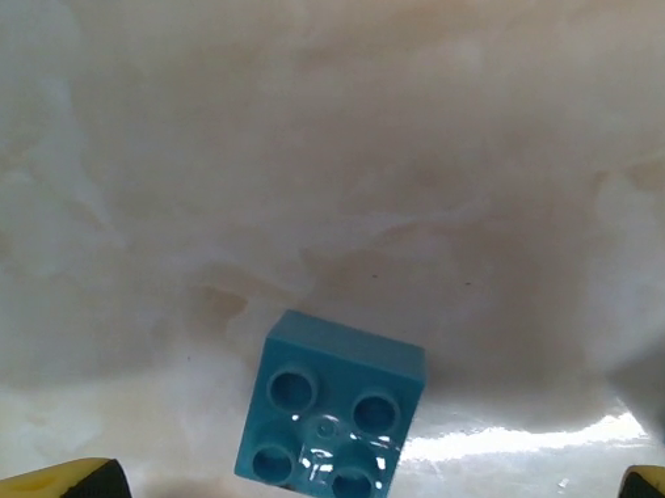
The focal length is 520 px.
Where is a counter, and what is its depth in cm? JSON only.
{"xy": [480, 178], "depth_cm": 10.7}
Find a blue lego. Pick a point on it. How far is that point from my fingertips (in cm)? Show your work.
Where the fingertips would meet: pixel (370, 488), depth ≈ 9.4 cm
Blue lego: pixel (331, 412), depth ≈ 10.2 cm
Forward = object depth − fingertip depth = 10.2 − 9.4 = 0.8 cm
Right of the fingertips ≈ -0.8 cm
Down from the fingertips ≈ -1.2 cm
Distance = √(forward² + right² + down²) = √(0.8² + (-0.8)² + (-1.2)²) = 1.6 cm
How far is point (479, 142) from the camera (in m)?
0.105
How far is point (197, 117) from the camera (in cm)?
10.8
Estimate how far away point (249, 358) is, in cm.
12.0
